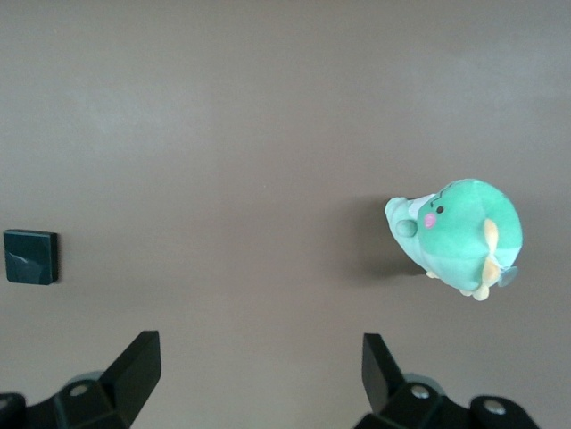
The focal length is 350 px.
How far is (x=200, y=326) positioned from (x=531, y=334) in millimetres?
542

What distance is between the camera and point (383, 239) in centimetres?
53.4

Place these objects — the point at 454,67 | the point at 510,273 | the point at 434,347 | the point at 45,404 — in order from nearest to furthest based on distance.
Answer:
the point at 45,404 < the point at 510,273 < the point at 454,67 < the point at 434,347

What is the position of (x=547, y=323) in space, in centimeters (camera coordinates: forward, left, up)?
(55.4, -42.1, -17.5)

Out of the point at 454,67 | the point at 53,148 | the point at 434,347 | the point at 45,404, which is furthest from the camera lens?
the point at 434,347

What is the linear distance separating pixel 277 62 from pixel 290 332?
1.371ft

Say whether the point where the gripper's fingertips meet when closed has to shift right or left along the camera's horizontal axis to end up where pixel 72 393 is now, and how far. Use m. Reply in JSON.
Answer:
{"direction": "left", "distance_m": 0.054}

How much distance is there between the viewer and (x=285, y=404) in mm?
591

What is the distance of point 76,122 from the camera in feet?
1.680

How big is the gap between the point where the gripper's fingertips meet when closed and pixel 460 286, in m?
0.294

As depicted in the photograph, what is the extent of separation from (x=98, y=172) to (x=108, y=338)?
0.277 m

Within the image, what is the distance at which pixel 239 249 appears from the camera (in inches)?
21.33

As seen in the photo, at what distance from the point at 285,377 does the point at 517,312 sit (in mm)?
395

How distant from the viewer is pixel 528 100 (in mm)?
493

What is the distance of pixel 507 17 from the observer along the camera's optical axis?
47.4 centimetres

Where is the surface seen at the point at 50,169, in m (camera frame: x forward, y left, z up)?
(0.525, 0.365, 0.071)

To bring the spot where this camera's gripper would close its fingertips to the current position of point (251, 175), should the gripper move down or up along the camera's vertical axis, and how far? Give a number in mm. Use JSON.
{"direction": "up", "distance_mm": 120}

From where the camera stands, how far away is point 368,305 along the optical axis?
554 mm

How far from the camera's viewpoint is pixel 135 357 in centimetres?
12.6

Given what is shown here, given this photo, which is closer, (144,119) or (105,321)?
(144,119)

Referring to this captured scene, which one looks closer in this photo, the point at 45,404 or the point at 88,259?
the point at 45,404

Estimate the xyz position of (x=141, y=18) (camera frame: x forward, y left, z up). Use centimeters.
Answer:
(48.4, 20.7, 27.9)

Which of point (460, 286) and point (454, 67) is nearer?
point (460, 286)

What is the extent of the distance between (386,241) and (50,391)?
0.626 meters

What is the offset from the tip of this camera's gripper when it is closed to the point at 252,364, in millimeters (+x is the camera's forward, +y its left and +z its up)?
(414, 49, -189)

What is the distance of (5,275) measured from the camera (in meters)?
0.558

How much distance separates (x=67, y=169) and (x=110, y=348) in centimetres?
30.1
